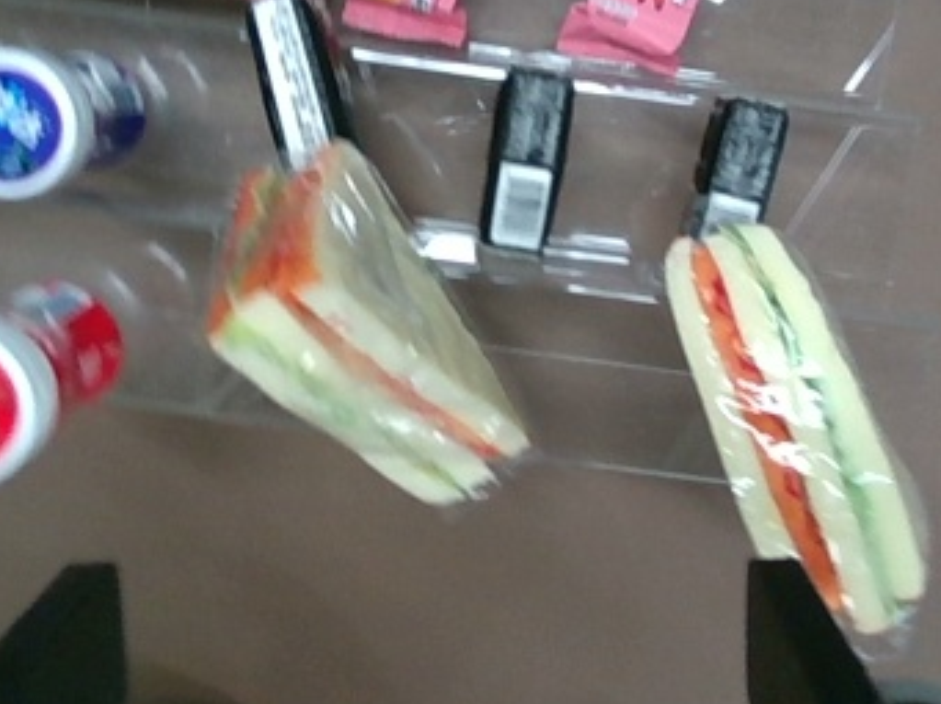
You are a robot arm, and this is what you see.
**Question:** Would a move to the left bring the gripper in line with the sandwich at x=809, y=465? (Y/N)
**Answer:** N.

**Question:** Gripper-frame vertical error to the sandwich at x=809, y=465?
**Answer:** Down: 2.2 inches.

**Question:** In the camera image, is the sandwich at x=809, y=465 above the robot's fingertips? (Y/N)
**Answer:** Y.

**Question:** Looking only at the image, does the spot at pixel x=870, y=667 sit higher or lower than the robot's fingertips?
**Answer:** Lower.

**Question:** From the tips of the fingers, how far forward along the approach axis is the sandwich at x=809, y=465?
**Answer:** About 7.4 inches.

